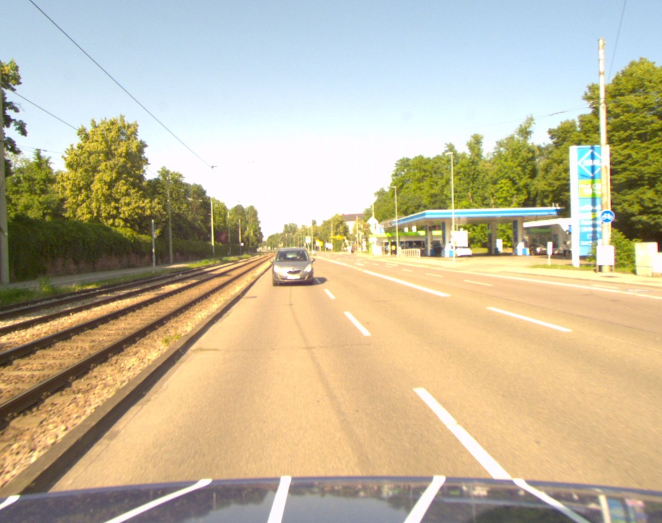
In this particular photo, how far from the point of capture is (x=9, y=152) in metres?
22.6

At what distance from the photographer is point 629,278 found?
2135cm

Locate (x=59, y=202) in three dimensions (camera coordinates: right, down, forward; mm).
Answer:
(-28103, -6004, 43690)

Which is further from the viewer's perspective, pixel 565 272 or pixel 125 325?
pixel 565 272

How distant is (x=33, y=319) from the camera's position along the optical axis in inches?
462

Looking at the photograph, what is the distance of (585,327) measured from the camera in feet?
30.9

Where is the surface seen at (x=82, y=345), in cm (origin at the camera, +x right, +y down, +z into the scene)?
(-489, 164, 841)

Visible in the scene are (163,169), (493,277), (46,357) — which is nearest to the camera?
(46,357)

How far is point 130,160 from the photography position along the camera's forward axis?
144 feet

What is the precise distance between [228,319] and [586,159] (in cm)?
2383

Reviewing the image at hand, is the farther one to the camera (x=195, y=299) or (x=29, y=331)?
(x=195, y=299)

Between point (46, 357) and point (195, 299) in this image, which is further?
point (195, 299)

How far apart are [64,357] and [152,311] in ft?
18.6

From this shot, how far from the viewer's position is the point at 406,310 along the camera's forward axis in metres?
12.2

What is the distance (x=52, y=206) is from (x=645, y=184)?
52217mm

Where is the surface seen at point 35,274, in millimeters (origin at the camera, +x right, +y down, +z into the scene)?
(-16016, 706, 22927)

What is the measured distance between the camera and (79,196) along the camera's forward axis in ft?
135

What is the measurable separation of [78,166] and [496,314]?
4625 centimetres

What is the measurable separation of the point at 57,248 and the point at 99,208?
59.4 ft

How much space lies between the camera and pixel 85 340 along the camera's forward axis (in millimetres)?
8864

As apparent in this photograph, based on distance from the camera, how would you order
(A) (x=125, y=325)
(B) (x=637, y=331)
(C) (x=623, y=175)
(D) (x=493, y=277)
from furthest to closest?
(C) (x=623, y=175) > (D) (x=493, y=277) > (A) (x=125, y=325) > (B) (x=637, y=331)

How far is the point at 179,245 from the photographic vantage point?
54.1m

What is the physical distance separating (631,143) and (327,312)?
36434mm
